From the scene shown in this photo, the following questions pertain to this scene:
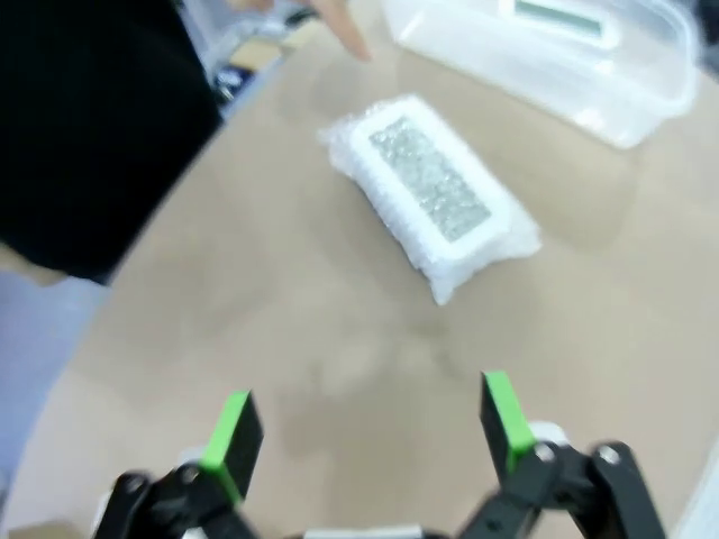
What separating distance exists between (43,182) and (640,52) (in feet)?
2.26

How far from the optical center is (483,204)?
11.23 inches

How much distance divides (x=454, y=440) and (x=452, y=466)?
2.1cm

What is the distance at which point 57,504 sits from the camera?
295 mm

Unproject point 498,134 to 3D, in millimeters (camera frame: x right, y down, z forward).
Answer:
(131, -137, 363)

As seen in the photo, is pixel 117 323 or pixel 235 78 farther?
pixel 235 78

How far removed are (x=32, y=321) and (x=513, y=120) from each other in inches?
75.89

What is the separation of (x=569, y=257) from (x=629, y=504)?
289 mm

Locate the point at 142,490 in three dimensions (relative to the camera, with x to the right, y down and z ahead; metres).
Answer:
(-0.056, 0.054, 0.083)

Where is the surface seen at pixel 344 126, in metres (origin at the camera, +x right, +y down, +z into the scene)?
(-0.015, -0.121, 0.314)

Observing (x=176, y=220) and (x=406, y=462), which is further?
(x=176, y=220)

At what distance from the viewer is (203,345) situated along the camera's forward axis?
0.33 m

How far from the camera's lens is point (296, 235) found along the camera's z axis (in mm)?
352

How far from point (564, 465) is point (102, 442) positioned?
0.39 m

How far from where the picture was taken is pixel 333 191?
36.1 centimetres

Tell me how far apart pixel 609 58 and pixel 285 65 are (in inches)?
14.38

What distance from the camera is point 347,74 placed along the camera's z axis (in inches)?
15.84

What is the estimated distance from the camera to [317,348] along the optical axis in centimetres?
32.2

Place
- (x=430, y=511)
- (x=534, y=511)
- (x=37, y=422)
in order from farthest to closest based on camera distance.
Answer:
(x=37, y=422), (x=430, y=511), (x=534, y=511)

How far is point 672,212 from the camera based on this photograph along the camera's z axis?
1.062 feet

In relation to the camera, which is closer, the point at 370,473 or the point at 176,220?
the point at 370,473

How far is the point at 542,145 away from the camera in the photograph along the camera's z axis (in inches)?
14.01

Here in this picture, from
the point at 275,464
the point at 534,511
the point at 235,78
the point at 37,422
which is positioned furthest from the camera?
the point at 235,78
